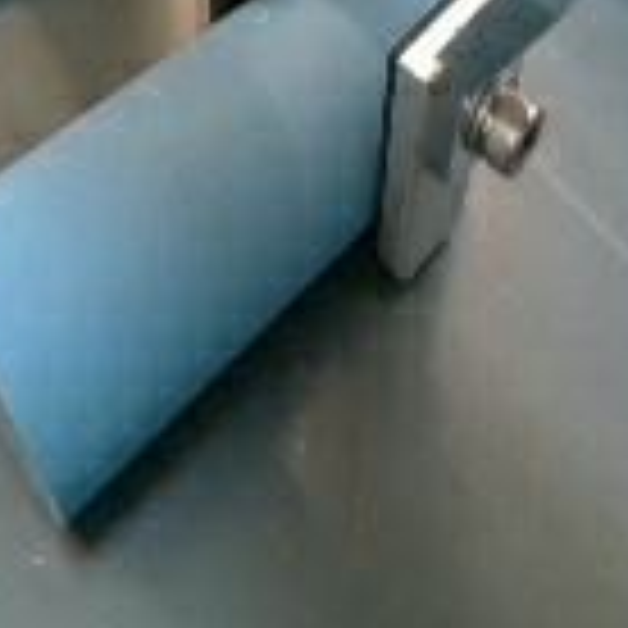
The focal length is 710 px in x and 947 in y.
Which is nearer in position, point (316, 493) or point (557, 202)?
point (316, 493)

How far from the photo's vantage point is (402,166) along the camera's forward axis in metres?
0.128

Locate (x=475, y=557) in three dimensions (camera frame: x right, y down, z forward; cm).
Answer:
(2.6, 3.0, 11.8)

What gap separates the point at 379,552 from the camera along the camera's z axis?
0.116 m

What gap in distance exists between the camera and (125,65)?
16.1 centimetres

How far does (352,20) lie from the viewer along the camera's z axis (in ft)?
0.456

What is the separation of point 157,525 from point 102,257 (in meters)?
0.034

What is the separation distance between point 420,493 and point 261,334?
0.036m

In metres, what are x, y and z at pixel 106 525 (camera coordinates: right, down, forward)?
(-0.033, 0.025, 0.114)

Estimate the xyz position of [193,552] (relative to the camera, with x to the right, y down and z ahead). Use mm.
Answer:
(-19, 28, 113)

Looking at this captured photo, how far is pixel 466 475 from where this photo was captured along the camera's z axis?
12.4 cm

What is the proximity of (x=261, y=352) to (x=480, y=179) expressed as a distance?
0.059 metres

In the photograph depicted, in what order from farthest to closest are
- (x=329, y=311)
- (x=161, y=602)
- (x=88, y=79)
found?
(x=88, y=79) → (x=329, y=311) → (x=161, y=602)

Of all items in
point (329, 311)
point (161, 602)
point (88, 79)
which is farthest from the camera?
point (88, 79)

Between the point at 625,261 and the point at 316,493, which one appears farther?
the point at 625,261

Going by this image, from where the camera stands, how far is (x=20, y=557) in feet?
0.363

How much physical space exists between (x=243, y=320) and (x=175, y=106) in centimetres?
3.1

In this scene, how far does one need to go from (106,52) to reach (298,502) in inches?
3.71

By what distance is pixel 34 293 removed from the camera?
107mm

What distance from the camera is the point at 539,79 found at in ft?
0.564

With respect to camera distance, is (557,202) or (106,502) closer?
(106,502)

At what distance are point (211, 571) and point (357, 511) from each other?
0.025 m

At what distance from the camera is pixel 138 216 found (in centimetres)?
11.4
